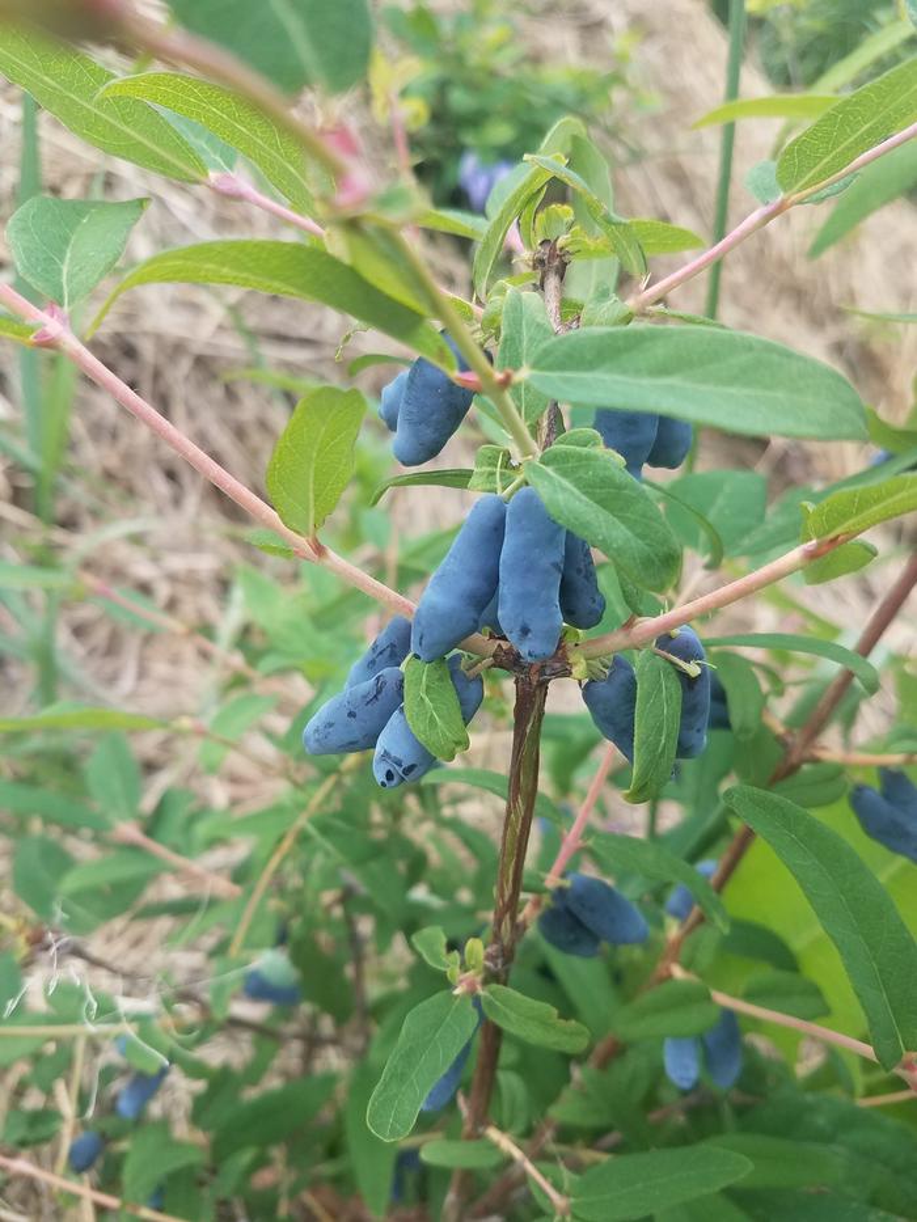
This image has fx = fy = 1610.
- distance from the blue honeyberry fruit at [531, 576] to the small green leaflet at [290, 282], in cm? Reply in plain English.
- Straight-line distance, the blue honeyberry fruit at [531, 576] to the small green leaflet at [290, 282]: 5.4 cm.
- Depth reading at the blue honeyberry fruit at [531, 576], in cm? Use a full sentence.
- The blue honeyberry fruit at [531, 576] sits 23.5 cm from the camera.
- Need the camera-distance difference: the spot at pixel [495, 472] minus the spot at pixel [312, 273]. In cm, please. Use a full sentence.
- Along the optical axis, the spot at pixel [495, 472] is offset behind the spot at pixel [312, 273] by 3.4 cm.
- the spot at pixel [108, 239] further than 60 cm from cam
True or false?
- False
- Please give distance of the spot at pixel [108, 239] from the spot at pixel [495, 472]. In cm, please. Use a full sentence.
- The straight-line distance between the spot at pixel [108, 239] and the spot at pixel [495, 472] is 8.4 cm.
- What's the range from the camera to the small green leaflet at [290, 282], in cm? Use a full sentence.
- The estimated depth of the small green leaflet at [290, 282] from the camera is 21.8 cm.
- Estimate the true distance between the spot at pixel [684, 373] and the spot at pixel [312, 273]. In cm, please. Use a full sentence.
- The distance from the spot at pixel [684, 373] to the spot at pixel [312, 273] is 5.2 cm.
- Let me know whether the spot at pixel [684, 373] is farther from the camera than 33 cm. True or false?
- False
